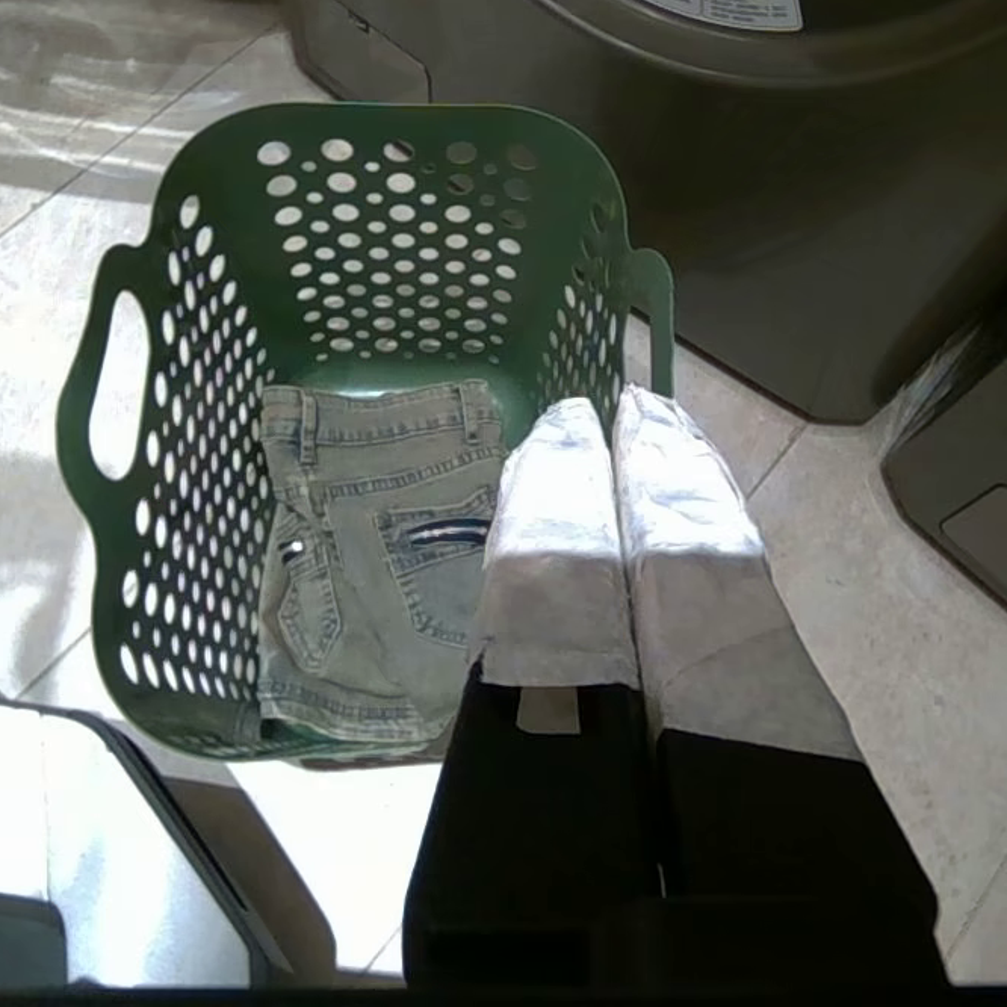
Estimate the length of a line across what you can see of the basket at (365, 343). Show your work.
Physical size: about 41.1 cm
Edge pixels: (102, 671), (548, 117)
Apparent size = sqrt((548 - 102)^2 + (671 - 117)^2) = 711 px
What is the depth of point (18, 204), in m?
0.902
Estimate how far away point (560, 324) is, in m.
0.747
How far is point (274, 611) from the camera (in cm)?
73.0
